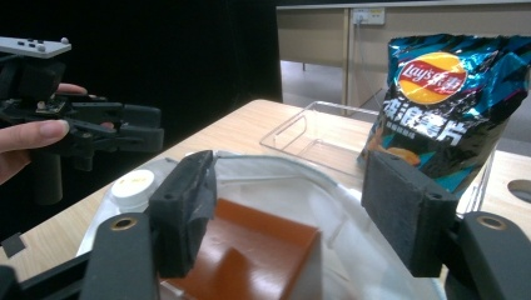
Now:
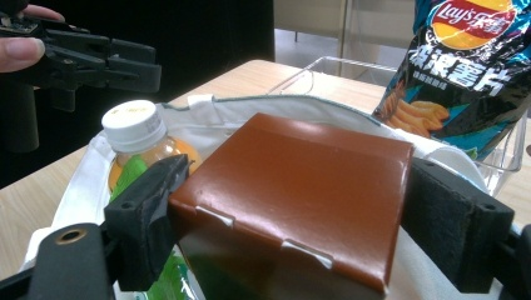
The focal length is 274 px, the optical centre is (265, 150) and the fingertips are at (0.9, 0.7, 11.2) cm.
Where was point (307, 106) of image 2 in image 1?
[282, 165]
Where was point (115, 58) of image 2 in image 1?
[125, 126]
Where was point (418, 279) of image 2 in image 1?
out of view
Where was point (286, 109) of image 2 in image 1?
[265, 166]
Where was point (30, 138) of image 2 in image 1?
[55, 193]
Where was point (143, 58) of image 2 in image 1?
[150, 118]
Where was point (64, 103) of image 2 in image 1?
[83, 165]
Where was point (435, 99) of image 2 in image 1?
[406, 146]
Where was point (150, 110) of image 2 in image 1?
[149, 180]
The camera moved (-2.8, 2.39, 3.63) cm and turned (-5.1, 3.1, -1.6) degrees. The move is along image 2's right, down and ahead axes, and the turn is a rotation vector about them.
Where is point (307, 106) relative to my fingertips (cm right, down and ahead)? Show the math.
Same point in image 1: (282, 165)
Lens distortion: small
With the camera's turn undone = (282, 165) rotated by (5.1, -3.1, 1.6) degrees = (267, 141)
Disparity in x = 267 − 307 = -40 px
Pixels from centre = 267 − 265 = 2 px
Depth = (focal length × move right − pixels from centre × move ahead) ÷ disparity = (274 × (-2.8) − 2 × 3.63) ÷ (-40) = (-767.2 − 7.26) ÷ (-40) = -774.46 ÷ (-40) = 19.4 cm
Right of the camera = (x − centre x) × depth ÷ focal length = (307 − 265) × 19.4 ÷ 274 = 3.0 cm
Down from the camera = (y − centre y) × depth ÷ focal length = (106 − 150) × 19.4 ÷ 274 = -3.1 cm
From the fingertips = (right, down, depth) − fingertips = (3.0, -3.1, 19.4) − (0.9, 0.7, 11.2) = (2.1, -3.8, 8.2) cm
Between the fingers? no
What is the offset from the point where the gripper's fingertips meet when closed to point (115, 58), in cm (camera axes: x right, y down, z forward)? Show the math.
Same point in image 1: (125, 126)
Lens distortion: small
With the camera's turn undone = (125, 126) rotated by (5.1, -3.1, 1.6) degrees = (105, 96)
Disparity in y = 96 − 58 = 38 px
Pixels from centre = 96 − 150 = -54 px
Depth = (focal length × move down − pixels from centre × move ahead) ÷ disparity = (274 × 2.39 − (-54) × 3.63) ÷ 38 = (654.86 − (-196.02)) ÷ 38 = 850.88 ÷ 38 = 22.4 cm
Right of the camera ≈ -12.4 cm
Down from the camera ≈ -7.7 cm
From the fingertips = (right, down, depth) − fingertips = (-12.4, -7.7, 22.4) − (0.9, 0.7, 11.2) = (-13.3, -8.4, 11.2) cm
Between the fingers? no
